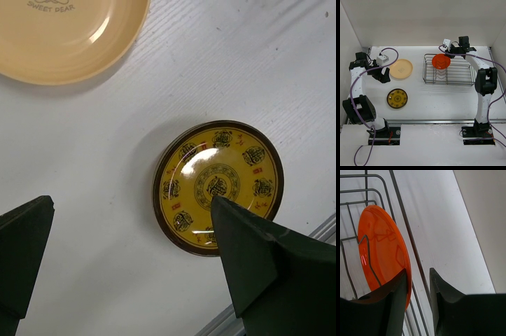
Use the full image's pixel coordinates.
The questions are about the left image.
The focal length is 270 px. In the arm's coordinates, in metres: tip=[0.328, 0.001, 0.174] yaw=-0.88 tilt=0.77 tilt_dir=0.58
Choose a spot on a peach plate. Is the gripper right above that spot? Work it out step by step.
Peach plate: pixel (40, 36)
Spot straight below the gripper: (120, 169)
Offset right in the image ≈ -0.078 m
Offset up in the image ≈ 0.137 m
Image right, in the arm's axes = (cos(yaw), sin(yaw)) = (cos(-0.88), sin(-0.88)) = (0.637, -0.771)
Image up, in the arm's axes = (-sin(yaw), cos(yaw)) = (0.771, 0.637)
Move = offset right × image right + offset up × image up = -0.078 × (0.637, -0.771) + 0.137 × (0.771, 0.637) = (0.056, 0.147) m
New position = tip + move = (0.328, 0.001) + (0.056, 0.147) = (0.384, 0.148) m
Distance to move = √(0.056² + 0.147²) = 0.157 m
Lined up (within 0.02 m)? 0.157 ≥ 0.02, so no
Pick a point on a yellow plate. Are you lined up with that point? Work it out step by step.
Yellow plate: pixel (215, 178)
Spot straight below the gripper: (120, 169)
Offset right in the image ≈ 0.106 m
Offset up in the image ≈ -0.012 m
Image right, in the arm's axes = (cos(yaw), sin(yaw)) = (cos(-0.88), sin(-0.88)) = (0.637, -0.771)
Image up, in the arm's axes = (-sin(yaw), cos(yaw)) = (0.771, 0.637)
Move = offset right × image right + offset up × image up = 0.106 × (0.637, -0.771) + (-0.012) × (0.771, 0.637) = (0.058, -0.089) m
New position = tip + move = (0.328, 0.001) + (0.058, -0.089) = (0.386, -0.088) m
Distance to move = √(0.058² + (-0.089)²) = 0.106 m
Lined up (within 0.02 m)? 0.106 ≥ 0.02, so no
